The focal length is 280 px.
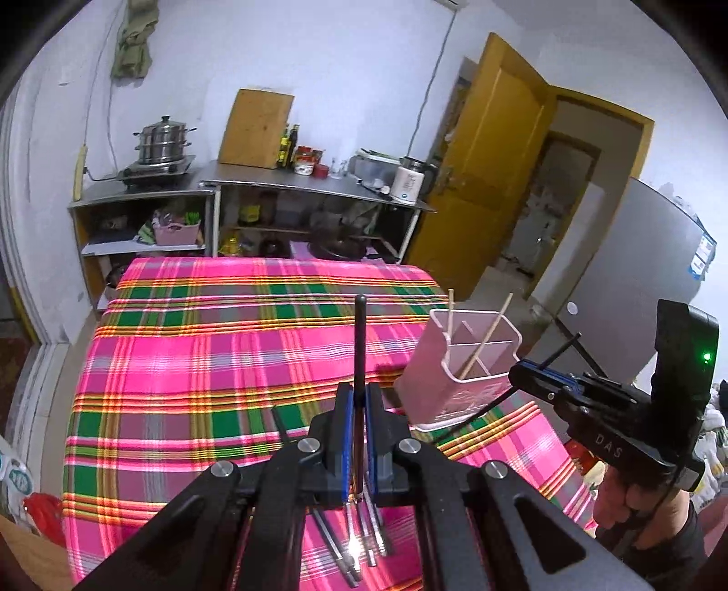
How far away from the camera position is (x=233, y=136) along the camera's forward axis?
1.138 m

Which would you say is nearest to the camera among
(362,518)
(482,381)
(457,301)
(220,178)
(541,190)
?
(362,518)

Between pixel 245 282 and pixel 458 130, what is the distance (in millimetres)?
1427

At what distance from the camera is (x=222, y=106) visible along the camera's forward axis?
1026 millimetres

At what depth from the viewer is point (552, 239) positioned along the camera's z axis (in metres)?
3.250

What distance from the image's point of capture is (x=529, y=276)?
3.591 m

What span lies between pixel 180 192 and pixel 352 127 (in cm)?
104.9

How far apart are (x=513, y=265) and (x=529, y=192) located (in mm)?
1065

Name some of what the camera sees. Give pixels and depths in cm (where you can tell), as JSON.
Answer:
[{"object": "pink utensil holder", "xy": [460, 391], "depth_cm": 32.0}, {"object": "black chopstick", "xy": [360, 341]}]

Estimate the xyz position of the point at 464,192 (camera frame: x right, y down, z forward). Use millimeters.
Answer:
(639, -773, 1523)

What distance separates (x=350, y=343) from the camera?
0.459 m

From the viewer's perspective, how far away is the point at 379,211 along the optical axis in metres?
1.718

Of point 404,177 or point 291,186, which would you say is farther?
point 404,177

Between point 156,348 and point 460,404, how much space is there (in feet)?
1.449

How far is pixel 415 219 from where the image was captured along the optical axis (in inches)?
56.37

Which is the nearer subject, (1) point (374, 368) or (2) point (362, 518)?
(2) point (362, 518)

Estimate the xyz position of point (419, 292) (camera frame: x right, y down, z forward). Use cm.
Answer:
(14.3, -6.1, 67.5)

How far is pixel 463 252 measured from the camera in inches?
73.85
